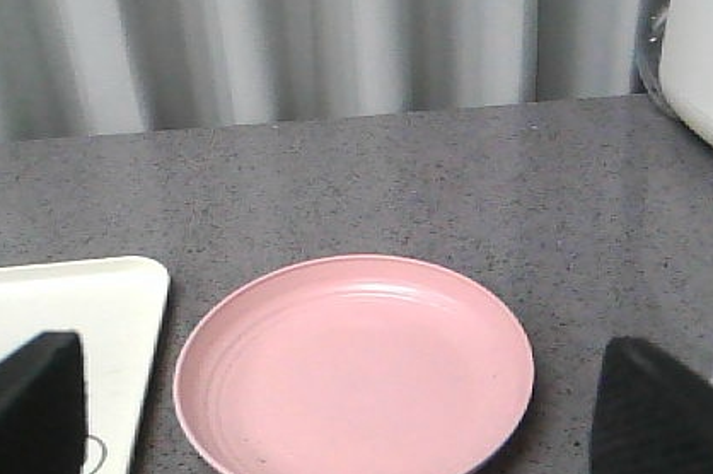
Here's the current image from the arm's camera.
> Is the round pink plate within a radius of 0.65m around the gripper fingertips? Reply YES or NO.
YES
